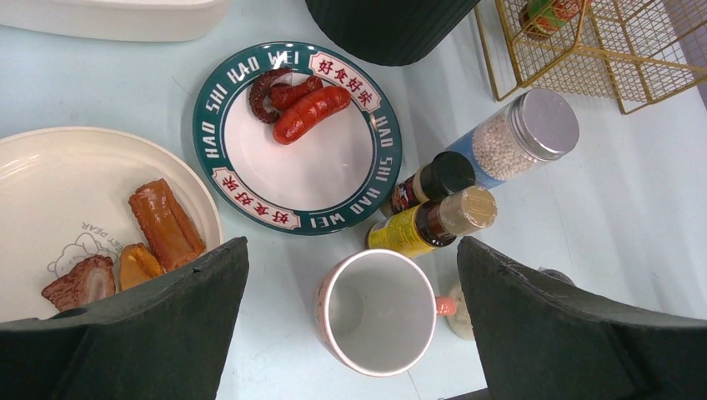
### Which is farther from the tips of the gripper's fingers, the green-rimmed plate at <308, 187> or the mug?
a. the mug
b. the green-rimmed plate
b.

### what's the camera-frame offset from the silver-lidded jar at <523, 137> to the mug at <378, 307> (left/right, up/down, forward/back)?
a. 4.2 in to the right, 5.4 in up, 1.3 in forward
b. 4.2 in to the left, 5.4 in down, 1.3 in forward
c. 4.2 in to the right, 5.4 in down, 1.3 in forward
d. 4.2 in to the left, 5.4 in up, 1.3 in forward
b.

